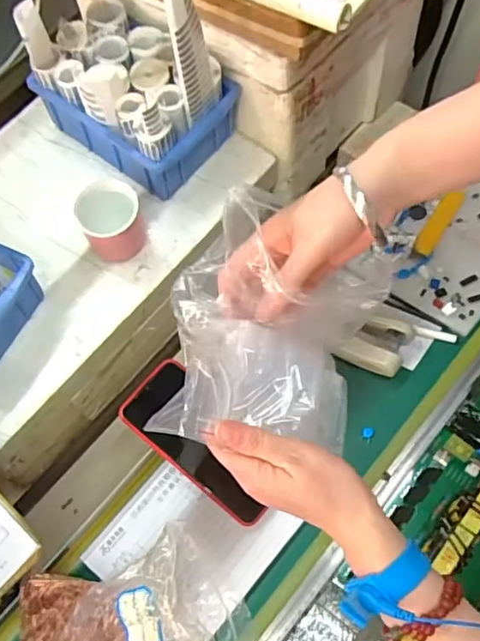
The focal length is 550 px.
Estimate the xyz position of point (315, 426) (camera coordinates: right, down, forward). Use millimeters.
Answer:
(51, 74, 369)

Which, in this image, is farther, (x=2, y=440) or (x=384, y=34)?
(x=384, y=34)

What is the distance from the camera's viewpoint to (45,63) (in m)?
0.609

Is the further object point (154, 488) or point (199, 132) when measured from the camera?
point (199, 132)

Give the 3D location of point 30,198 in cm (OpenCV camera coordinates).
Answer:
(-23.2, -12.9, 63.6)

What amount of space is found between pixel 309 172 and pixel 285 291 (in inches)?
15.47

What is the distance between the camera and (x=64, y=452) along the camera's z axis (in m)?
0.608

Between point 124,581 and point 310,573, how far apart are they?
18.2 centimetres

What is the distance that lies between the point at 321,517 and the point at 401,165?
0.219 meters

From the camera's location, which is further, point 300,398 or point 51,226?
point 51,226

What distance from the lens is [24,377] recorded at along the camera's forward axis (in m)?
0.540

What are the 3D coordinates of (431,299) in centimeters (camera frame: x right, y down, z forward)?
(19.9, -1.8, 59.2)

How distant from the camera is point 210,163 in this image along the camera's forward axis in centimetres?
64.1

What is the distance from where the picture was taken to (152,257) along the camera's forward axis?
598 millimetres

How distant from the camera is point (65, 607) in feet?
1.345

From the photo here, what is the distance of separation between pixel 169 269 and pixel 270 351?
25.7 cm

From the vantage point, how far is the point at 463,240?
623mm

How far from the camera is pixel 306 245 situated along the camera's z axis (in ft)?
1.154

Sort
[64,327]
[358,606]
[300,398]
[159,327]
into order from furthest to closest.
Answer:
[159,327] > [64,327] > [300,398] > [358,606]

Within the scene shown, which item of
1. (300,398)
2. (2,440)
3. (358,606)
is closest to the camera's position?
(358,606)

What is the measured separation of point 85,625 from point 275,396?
0.211 meters

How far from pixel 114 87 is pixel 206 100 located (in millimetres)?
90

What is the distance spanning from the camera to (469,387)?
554mm
